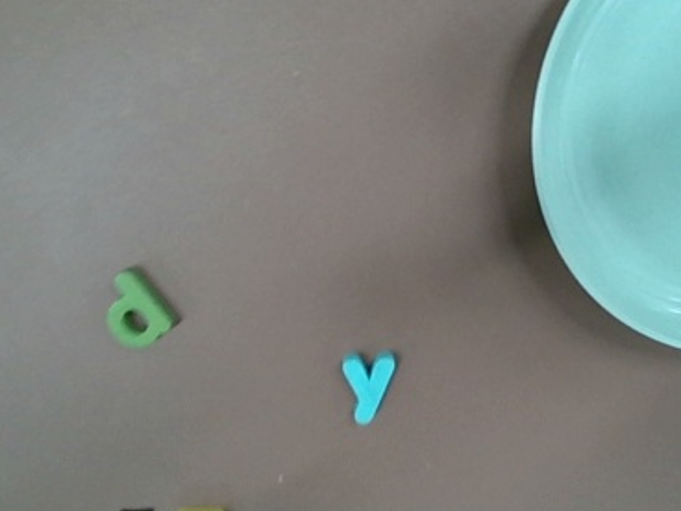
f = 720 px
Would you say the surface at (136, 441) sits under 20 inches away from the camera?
yes

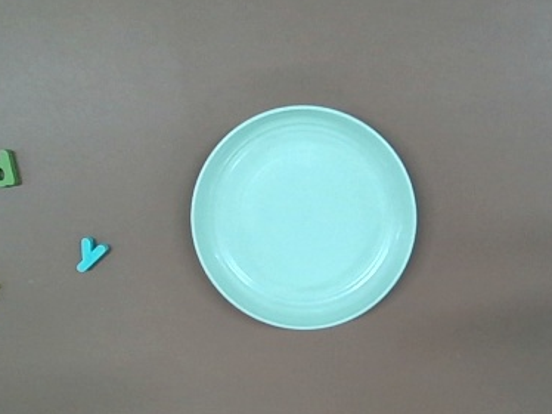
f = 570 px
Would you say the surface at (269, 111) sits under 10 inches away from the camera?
no

